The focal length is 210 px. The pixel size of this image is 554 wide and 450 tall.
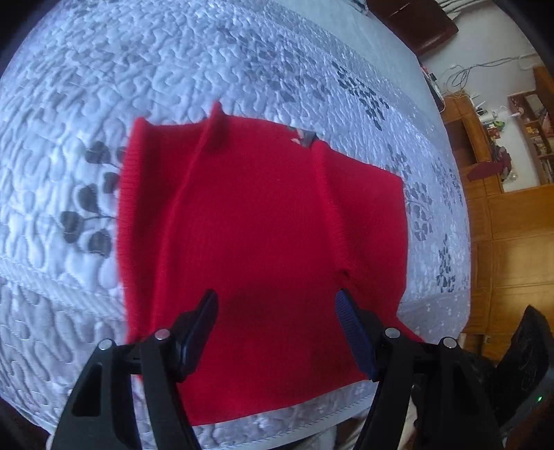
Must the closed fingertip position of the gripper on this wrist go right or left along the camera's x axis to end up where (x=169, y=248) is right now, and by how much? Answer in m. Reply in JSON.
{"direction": "left", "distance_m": 0.069}

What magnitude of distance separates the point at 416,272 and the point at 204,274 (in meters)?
0.371

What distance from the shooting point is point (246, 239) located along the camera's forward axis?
159 millimetres

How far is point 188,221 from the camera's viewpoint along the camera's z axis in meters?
0.136

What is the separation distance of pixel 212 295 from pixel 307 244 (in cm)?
10.6

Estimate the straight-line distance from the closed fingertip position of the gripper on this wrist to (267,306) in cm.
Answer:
3.9

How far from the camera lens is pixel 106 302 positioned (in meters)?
0.108

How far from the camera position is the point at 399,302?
0.295 metres

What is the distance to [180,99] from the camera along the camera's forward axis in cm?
16.3

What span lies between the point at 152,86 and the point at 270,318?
248mm

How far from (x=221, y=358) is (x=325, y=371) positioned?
4.44 inches

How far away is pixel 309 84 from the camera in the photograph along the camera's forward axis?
11.05 inches

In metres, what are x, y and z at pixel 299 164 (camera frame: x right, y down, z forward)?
(0.024, -0.073, 0.210)

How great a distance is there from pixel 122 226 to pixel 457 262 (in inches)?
31.33

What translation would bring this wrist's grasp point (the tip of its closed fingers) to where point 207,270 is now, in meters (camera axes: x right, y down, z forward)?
(-0.047, -0.011, 0.009)

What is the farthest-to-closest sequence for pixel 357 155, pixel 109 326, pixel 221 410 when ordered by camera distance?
pixel 357 155, pixel 221 410, pixel 109 326

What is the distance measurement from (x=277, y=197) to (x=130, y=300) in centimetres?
14.2

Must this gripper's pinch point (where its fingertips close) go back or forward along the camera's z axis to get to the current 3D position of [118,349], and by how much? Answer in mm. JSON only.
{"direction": "back", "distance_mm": 72}

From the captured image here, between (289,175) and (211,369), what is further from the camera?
(289,175)

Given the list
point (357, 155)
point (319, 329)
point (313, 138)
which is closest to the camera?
point (319, 329)

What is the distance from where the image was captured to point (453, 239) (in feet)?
1.618

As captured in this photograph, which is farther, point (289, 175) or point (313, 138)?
point (313, 138)

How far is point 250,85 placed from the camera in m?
0.210

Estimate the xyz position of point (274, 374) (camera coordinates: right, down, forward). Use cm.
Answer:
(-0.1, 12.0, 15.6)

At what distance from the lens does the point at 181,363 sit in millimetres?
63

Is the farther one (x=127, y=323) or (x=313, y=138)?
(x=313, y=138)

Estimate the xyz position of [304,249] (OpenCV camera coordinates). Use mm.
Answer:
(25, 12, 188)
